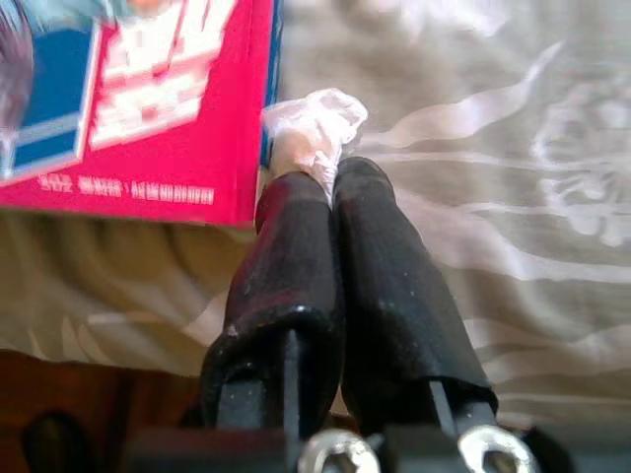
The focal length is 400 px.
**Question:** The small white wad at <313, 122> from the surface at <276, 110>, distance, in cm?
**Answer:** 1.1 cm

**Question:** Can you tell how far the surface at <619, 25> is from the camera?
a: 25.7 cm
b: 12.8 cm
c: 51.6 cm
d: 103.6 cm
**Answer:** b

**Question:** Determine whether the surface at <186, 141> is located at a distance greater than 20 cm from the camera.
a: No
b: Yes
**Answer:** a

